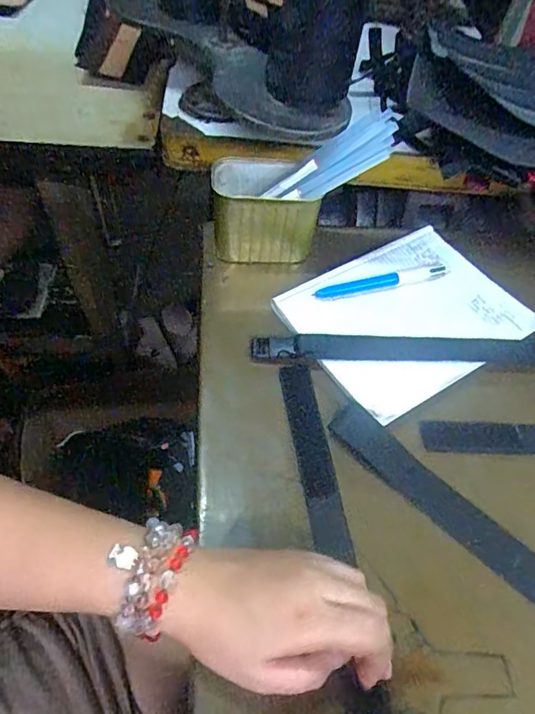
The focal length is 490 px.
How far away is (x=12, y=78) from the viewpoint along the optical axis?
584 millimetres

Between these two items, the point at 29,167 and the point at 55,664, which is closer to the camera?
the point at 55,664

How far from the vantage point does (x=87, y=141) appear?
1.685ft

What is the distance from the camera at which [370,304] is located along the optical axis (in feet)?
1.46

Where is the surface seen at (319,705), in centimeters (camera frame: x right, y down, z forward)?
(3.0, 20.1, 28.6)

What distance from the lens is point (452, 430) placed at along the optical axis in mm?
394

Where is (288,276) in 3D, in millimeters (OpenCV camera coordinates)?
(21, -80, 488)

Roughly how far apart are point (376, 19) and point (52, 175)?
1.377 ft

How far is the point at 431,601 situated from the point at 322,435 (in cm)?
13.1

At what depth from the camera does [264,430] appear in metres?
0.38

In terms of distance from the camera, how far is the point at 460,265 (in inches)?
18.67

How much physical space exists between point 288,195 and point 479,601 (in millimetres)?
337

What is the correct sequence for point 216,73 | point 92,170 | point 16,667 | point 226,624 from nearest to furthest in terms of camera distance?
point 226,624, point 16,667, point 216,73, point 92,170

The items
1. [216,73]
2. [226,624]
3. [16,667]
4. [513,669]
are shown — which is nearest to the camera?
[226,624]

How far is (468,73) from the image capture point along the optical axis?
0.45 m

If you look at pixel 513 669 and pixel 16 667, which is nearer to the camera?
pixel 513 669

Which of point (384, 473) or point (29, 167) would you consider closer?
point (384, 473)

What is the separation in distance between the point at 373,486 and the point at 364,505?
1.6 cm

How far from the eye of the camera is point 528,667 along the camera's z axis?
12.06 inches

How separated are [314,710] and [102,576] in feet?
0.47

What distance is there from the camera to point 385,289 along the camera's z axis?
452 mm

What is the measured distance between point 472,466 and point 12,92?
0.66 metres

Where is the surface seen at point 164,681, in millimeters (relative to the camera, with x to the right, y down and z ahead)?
(-84, 265, 406)
